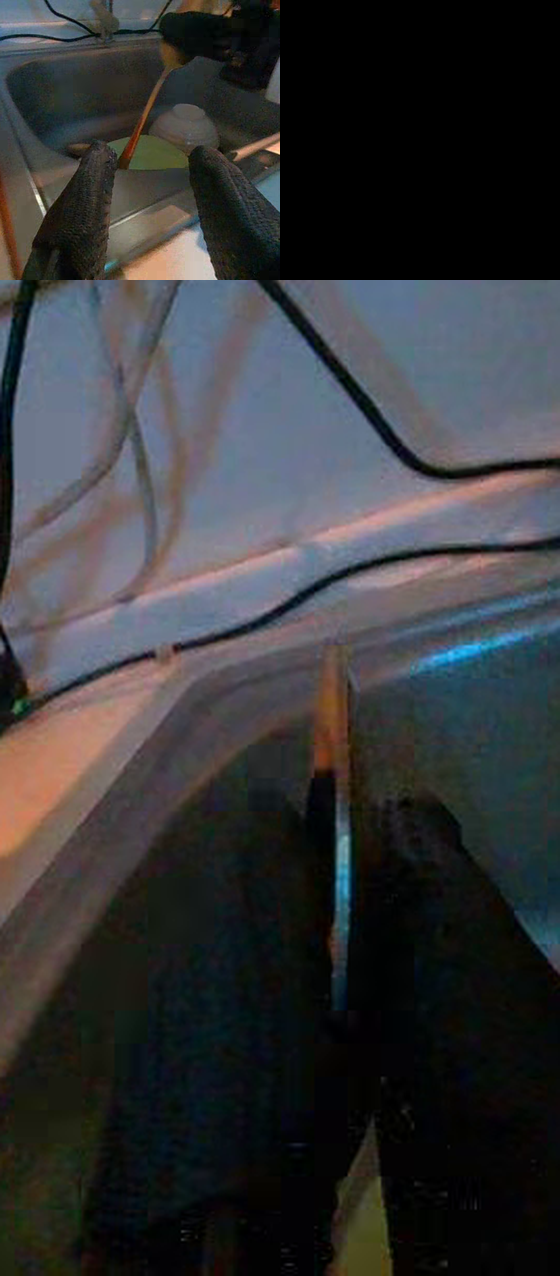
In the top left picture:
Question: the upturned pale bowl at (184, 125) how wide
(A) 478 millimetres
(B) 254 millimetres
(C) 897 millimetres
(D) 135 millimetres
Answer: (D)

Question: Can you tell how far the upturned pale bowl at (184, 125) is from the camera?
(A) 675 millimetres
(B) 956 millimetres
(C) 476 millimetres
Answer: (C)

